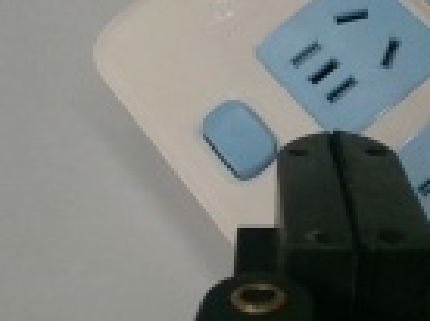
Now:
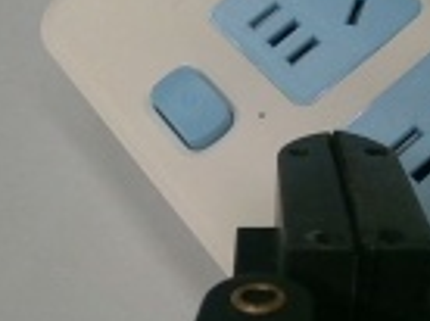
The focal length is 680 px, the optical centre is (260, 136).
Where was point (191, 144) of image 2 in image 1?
[239, 173]
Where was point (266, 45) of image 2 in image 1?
[307, 82]
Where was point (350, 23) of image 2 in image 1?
[385, 65]
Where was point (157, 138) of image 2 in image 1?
[207, 166]
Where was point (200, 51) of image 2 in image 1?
[247, 85]
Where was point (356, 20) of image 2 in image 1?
[391, 63]
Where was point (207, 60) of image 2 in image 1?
[253, 95]
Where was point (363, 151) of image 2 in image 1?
on the gripper
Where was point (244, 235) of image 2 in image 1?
on the gripper
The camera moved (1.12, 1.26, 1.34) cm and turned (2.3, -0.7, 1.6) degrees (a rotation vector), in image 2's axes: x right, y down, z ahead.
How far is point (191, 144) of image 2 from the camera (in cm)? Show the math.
Match in image 1: (239, 173)
Lens distortion: small
Corrected for the turn = (239, 173) rotated by (-2.3, 0.7, -1.6) degrees = (249, 201)
Disparity in x = 249 - 191 = 58 px
Pixels from centre = 249 - 260 = -11 px
Depth = (focal length × move right - pixels from centre × move ahead) / disparity = (680 × 1.12 - (-11) × 1.34) / 58 = (761.6 - (-14.74)) / 58 = 776.34 / 58 = 13.4 cm
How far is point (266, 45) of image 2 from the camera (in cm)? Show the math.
Match in image 1: (307, 82)
Lens distortion: small
Corrected for the turn = (307, 82) rotated by (-2.3, 0.7, -1.6) degrees = (314, 108)
Disparity in y = 108 - 45 = 63 px
Pixels from centre = 108 - 136 = -28 px
Depth = (focal length × move down - pixels from centre × move ahead) / disparity = (680 × 1.26 - (-28) × 1.34) / 63 = (856.8 - (-37.52)) / 63 = 894.32 / 63 = 14.2 cm
